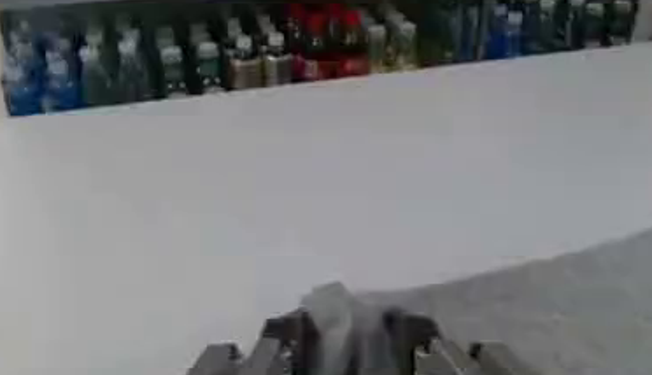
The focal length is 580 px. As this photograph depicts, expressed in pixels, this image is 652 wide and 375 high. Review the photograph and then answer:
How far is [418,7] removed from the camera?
1.277m

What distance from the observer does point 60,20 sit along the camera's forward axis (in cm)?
110.9

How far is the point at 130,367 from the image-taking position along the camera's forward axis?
207 millimetres

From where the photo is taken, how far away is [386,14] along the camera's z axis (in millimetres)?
1221

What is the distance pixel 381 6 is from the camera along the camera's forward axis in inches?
48.36

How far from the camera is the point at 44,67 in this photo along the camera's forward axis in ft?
3.546

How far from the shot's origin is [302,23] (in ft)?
3.851

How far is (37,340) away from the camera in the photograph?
0.216m

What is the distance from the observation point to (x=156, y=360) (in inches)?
8.26

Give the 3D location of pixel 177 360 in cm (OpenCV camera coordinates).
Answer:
(-5.4, 6.3, 21.0)
